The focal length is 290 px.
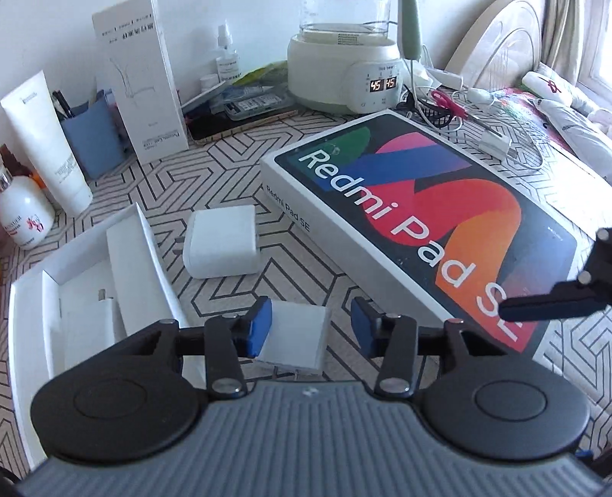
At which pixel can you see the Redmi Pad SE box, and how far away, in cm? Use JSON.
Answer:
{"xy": [421, 214], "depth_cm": 19.3}

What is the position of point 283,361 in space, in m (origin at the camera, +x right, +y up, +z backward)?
(-0.015, -0.070, -0.149)

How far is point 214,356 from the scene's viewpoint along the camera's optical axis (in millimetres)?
72

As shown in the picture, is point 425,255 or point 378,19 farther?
point 378,19

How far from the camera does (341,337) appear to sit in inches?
7.05

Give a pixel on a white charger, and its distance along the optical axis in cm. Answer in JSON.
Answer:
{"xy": [221, 245], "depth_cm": 19.4}

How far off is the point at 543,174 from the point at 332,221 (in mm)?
345

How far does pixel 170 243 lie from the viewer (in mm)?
234

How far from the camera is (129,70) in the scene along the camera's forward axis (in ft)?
0.747

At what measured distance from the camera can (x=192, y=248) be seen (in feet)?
0.626

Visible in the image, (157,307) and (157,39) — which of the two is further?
(157,39)

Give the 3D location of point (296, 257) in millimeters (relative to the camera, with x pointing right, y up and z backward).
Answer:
(-10, -16, -222)

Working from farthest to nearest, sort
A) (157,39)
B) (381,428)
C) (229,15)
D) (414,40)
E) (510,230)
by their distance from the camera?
1. (229,15)
2. (414,40)
3. (157,39)
4. (510,230)
5. (381,428)

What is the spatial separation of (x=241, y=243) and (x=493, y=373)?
172mm

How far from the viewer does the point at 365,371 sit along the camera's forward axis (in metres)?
0.162

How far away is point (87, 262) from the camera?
0.681 ft

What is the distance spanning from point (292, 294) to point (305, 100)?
0.924 feet

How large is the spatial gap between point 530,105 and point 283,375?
146.4cm

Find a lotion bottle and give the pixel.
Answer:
(22, 218)

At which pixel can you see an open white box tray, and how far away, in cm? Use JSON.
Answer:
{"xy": [76, 287], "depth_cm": 19.8}

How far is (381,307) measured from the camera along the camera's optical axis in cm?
18.7

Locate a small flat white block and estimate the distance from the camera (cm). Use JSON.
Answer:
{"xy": [294, 340], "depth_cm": 15.7}

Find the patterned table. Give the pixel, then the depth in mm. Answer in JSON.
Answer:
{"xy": [229, 161], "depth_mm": 312}
